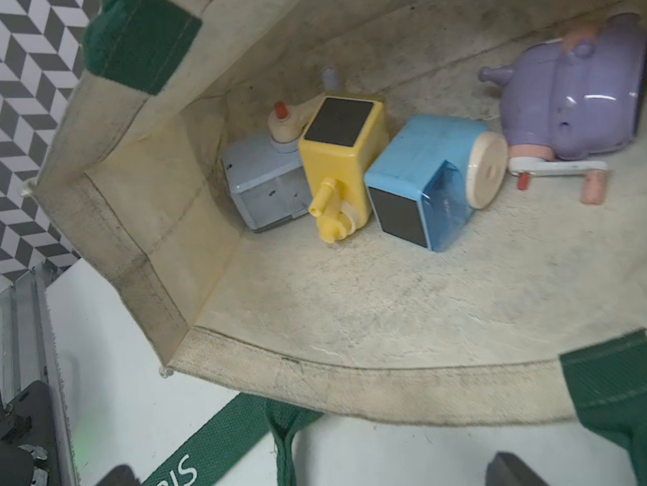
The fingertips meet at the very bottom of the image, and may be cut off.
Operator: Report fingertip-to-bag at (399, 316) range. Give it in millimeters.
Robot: 166
